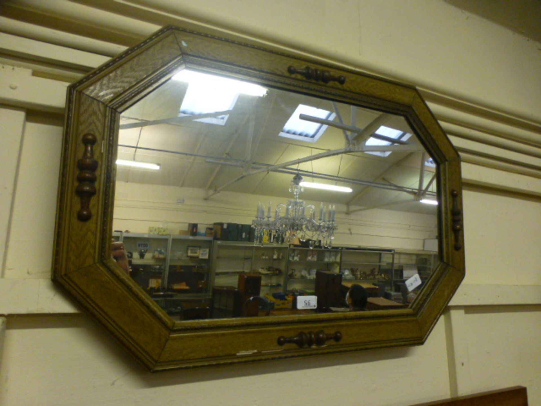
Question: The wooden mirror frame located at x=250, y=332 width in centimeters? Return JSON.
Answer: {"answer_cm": 71.0}

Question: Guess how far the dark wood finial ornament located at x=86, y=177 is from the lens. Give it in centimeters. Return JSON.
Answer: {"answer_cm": 62.6}

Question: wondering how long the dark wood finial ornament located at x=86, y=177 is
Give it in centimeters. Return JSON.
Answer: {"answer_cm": 13.8}

